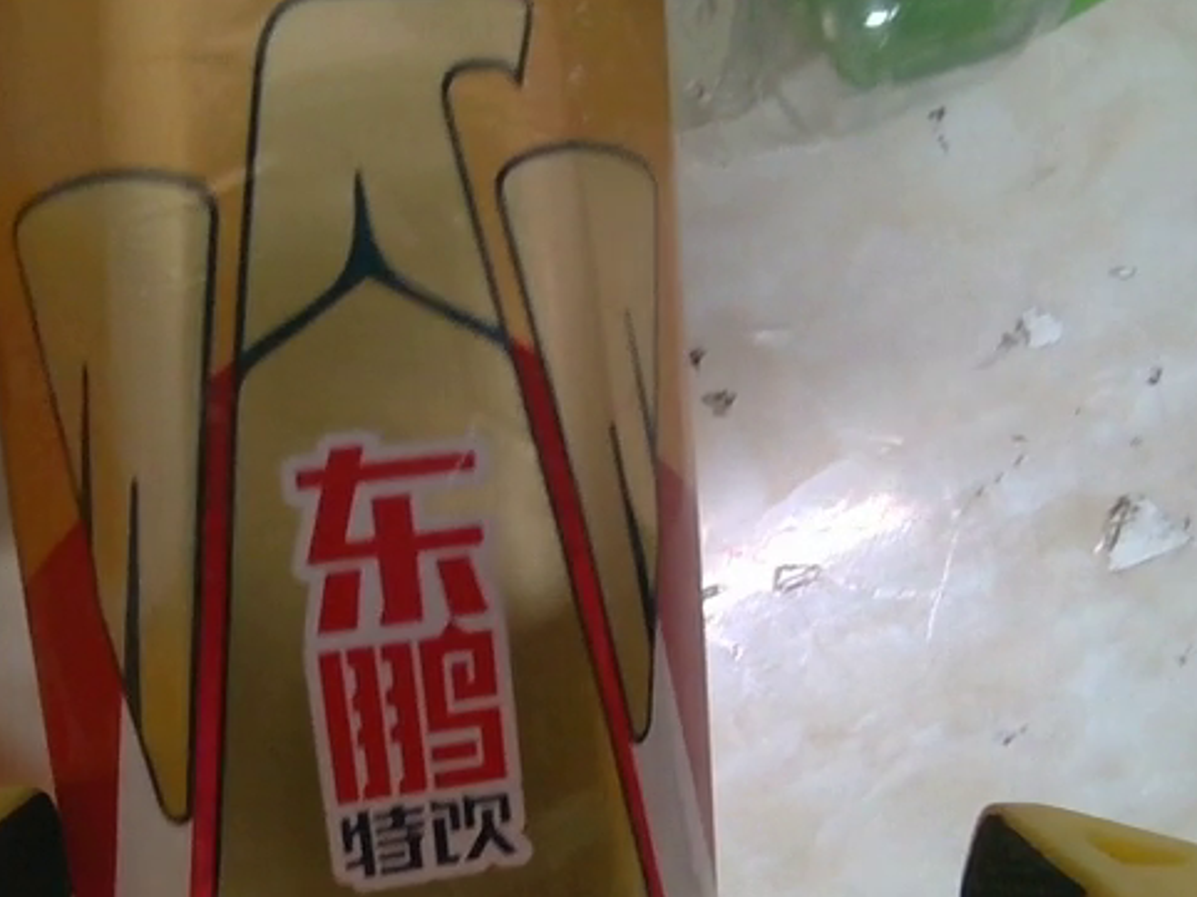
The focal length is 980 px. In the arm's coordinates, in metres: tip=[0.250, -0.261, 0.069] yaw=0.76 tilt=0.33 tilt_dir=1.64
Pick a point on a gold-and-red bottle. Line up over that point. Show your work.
Gold-and-red bottle: at (403, 508)
Where the gripper would land: (515, 844)
Gap right in the picture ≈ -0.012 m
Gap up in the picture ≈ 0.036 m
Picture right, in the arm's axes = (cos(yaw), sin(yaw)) = (cos(0.76), sin(0.76)) = (0.725, 0.689)
Picture up, in the arm's axes = (-sin(yaw), cos(yaw)) = (-0.689, 0.725)
Move = gap right × picture right + gap up × picture up = -0.012 × (0.725, 0.689) + 0.036 × (-0.689, 0.725) = (-0.034, 0.018) m
New position = tip + move = (0.250, -0.261) + (-0.034, 0.018) = (0.216, -0.243) m
Distance to move = √((-0.034)² + 0.018²) = 0.038 m
Lined up already (within 0.02 m)? 0.038 ≥ 0.02, so no
